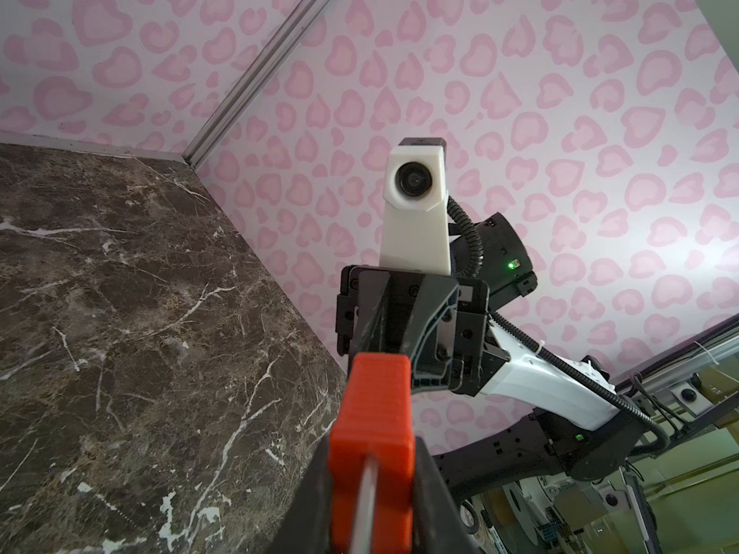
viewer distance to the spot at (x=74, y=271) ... 39.5cm
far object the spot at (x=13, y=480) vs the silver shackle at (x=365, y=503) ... the spot at (x=13, y=480)
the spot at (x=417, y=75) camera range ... 64.8cm
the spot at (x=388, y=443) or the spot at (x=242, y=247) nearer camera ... the spot at (x=388, y=443)
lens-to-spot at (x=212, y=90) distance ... 65.7cm
